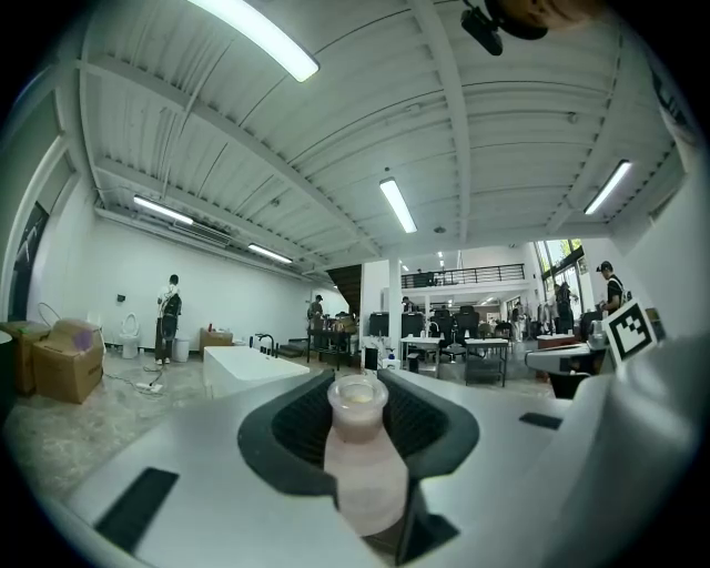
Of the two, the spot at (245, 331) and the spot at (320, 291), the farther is the spot at (320, 291).
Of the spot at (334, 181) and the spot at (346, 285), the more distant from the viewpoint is the spot at (346, 285).
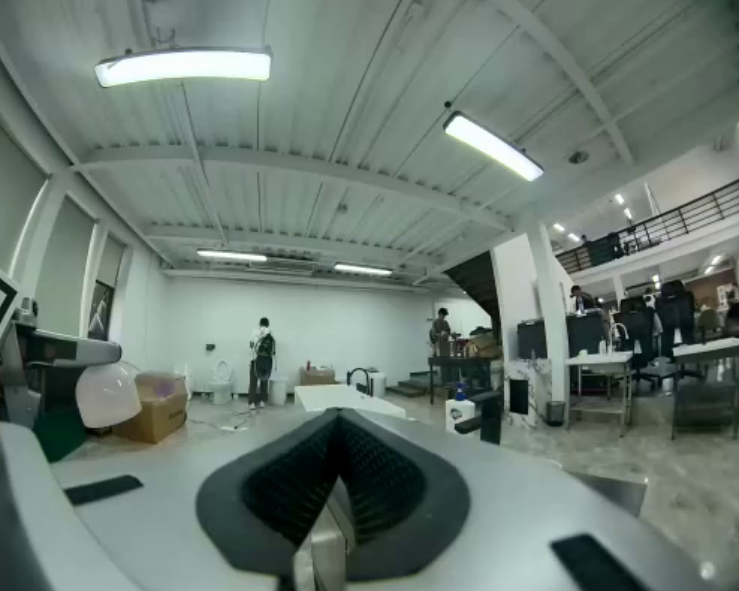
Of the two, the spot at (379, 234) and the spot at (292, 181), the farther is the spot at (379, 234).
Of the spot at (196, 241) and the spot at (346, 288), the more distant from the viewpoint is the spot at (346, 288).
